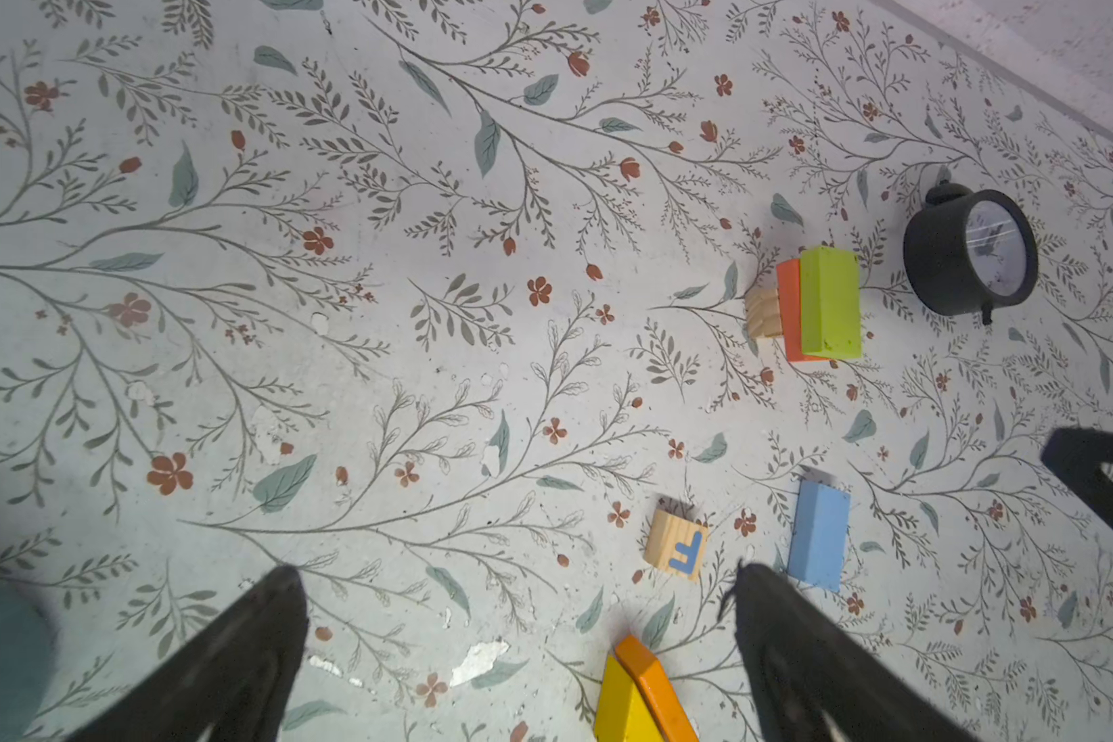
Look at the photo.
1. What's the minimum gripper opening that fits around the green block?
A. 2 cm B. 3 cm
B. 3 cm
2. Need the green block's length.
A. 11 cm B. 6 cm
B. 6 cm
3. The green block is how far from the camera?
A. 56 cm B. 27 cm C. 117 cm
B. 27 cm
